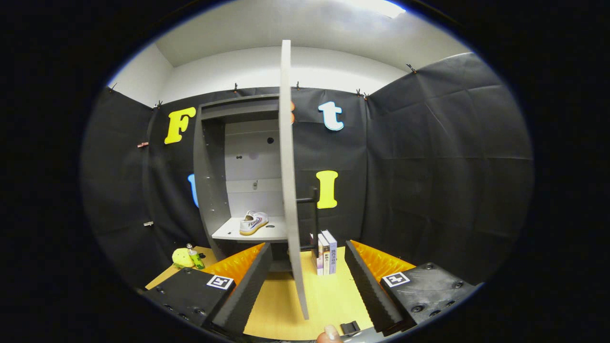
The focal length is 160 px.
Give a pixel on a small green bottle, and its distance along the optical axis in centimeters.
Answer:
(194,257), 53.8 centimeters

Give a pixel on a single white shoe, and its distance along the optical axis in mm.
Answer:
[252,222], 588 mm

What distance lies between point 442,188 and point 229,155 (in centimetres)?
113.7

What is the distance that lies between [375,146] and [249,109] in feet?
3.02

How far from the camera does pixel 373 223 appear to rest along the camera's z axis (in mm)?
1072

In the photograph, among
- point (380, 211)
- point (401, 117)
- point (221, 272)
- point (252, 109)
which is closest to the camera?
point (221, 272)

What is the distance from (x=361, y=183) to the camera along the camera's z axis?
1.14 metres

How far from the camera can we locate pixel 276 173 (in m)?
0.82

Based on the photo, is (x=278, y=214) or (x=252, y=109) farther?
(x=278, y=214)

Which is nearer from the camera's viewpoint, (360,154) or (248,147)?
(248,147)

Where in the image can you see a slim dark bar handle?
[316, 219]

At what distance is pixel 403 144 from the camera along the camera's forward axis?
2.660ft

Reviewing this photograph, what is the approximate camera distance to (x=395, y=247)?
32.15 inches

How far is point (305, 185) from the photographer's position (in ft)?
3.51

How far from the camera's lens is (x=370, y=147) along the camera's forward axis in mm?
1140

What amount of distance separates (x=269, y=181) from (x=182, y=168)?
0.66 m

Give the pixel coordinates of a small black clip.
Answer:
[350, 327]

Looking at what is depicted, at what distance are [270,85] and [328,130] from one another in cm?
61.0

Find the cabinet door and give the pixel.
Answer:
[289, 191]

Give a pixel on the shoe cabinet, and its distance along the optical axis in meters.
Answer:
(216,191), 0.657 meters

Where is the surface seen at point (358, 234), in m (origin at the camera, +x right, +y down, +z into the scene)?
(0.437, 0.594, 1.142)

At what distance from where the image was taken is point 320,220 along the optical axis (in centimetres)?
110.0

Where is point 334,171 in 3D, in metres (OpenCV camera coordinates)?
(0.211, 0.003, 1.101)
